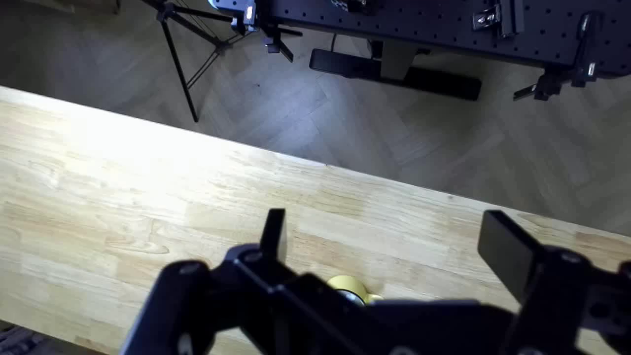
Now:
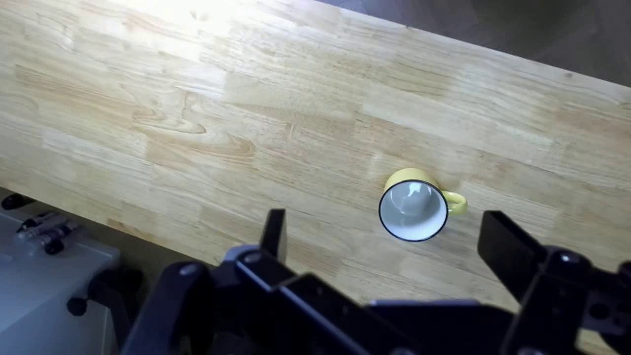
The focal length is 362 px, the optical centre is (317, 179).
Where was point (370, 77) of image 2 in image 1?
[302, 203]
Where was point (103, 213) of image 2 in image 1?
[71, 331]
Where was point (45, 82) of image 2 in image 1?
[29, 215]
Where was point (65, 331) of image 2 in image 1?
out of view
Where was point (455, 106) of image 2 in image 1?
[371, 223]
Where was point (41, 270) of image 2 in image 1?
out of view
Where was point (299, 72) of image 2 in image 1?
[246, 201]
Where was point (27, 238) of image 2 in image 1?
out of view
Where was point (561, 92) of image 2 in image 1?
[448, 210]
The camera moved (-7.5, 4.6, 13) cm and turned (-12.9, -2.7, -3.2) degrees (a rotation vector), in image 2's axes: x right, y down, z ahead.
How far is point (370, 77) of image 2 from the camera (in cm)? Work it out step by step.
Same point in image 1: (302, 203)
Lens distortion: small
Without the rotation = (302, 203) rotated by (12.9, 2.7, 3.2) degrees = (320, 121)
Shift in x = 320 - 370 = -50 px
Pixels from centre = 320 - 317 = 3 px
Depth = (focal length × move right - pixels from centre × move ahead) / shift = (362 × (-7.5) - 3 × 13) / (-50) = (-2715 - 39) / (-50) = -2754 / (-50) = 55.1 cm
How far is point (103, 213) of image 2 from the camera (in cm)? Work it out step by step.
Same point in image 1: (71, 331)
Lens distortion: small
Without the rotation = (71, 331) rotated by (12.9, 2.7, 3.2) degrees = (104, 227)
Shift in y = 227 - 213 = 14 px
Pixels from centre = 227 - 179 = 48 px
Depth = (focal length × move down - pixels from centre × move ahead) / shift = (362 × 4.6 - 48 × 13) / 14 = (1665.2 - 624) / 14 = 1041.2 / 14 = 74.4 cm
